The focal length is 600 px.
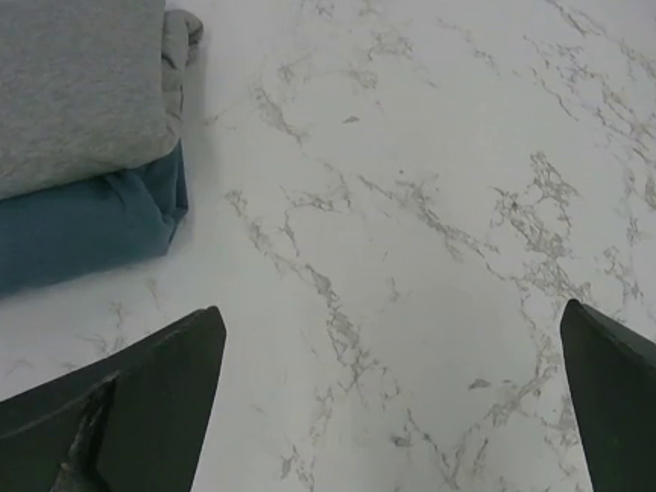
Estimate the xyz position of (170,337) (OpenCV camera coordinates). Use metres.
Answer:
(-0.031, 0.018, 0.123)

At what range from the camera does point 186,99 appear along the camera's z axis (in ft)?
1.615

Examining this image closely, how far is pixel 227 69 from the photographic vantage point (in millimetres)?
505

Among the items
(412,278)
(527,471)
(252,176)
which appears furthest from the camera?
(252,176)

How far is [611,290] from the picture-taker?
404 millimetres

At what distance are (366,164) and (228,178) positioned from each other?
10.5 centimetres

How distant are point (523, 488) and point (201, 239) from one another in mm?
273

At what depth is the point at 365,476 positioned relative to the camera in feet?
1.187

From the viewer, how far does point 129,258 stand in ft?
1.312

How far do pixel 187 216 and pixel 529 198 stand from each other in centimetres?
25.4

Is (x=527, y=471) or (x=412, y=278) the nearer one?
(x=527, y=471)

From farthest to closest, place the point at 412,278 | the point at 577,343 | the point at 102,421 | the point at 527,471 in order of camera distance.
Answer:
the point at 412,278, the point at 527,471, the point at 577,343, the point at 102,421

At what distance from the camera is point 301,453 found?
0.370 metres

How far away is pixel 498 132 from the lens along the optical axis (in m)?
0.466

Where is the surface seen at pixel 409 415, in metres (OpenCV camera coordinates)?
(0.052, 0.108, 0.376)

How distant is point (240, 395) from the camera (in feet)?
1.271

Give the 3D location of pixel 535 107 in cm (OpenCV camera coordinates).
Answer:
(17.1, -11.5, 47.6)

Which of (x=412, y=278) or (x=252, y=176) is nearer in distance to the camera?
(x=412, y=278)

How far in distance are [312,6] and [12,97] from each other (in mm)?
264

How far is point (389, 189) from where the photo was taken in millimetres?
448

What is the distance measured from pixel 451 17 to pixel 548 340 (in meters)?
0.302

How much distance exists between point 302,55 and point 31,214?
0.250 metres

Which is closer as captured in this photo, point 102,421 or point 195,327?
point 102,421
